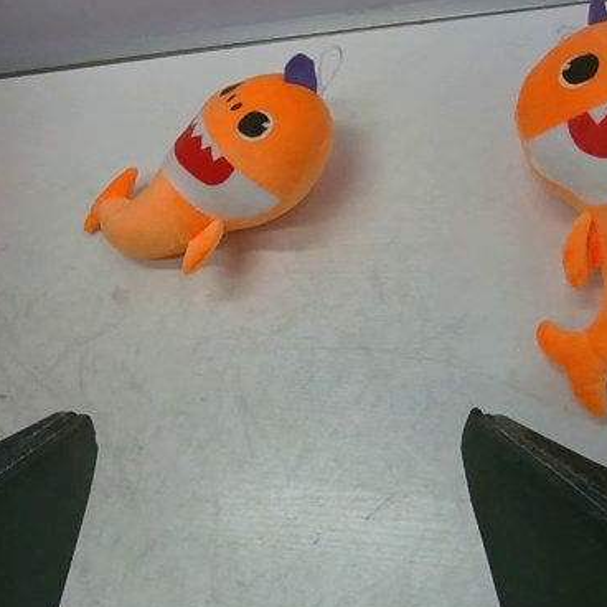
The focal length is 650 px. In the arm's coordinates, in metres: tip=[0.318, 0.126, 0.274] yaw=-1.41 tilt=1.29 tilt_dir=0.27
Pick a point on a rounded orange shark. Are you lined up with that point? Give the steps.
Rounded orange shark: pixel (251, 155)
Going straight down, the gripper lands at: (430, 539)
Gap right in the picture ≈ -0.085 m
Gap up in the picture ≈ 0.242 m
Picture right, in the arm's axes = (cos(yaw), sin(yaw)) = (cos(-1.41), sin(-1.41)) = (0.160, -0.987)
Picture up, in the arm's axes = (-sin(yaw), cos(yaw)) = (0.987, 0.160)
Move = gap right × picture right + gap up × picture up = -0.085 × (0.160, -0.987) + 0.242 × (0.987, 0.160) = (0.225, 0.123) m
Goal = tip + move = (0.318, 0.126) + (0.225, 0.123) = (0.543, 0.249) m
Length of the move = √(0.225² + 0.123²) = 0.256 m
Lined up (within 0.02 m)? 0.256 ≥ 0.02, so no
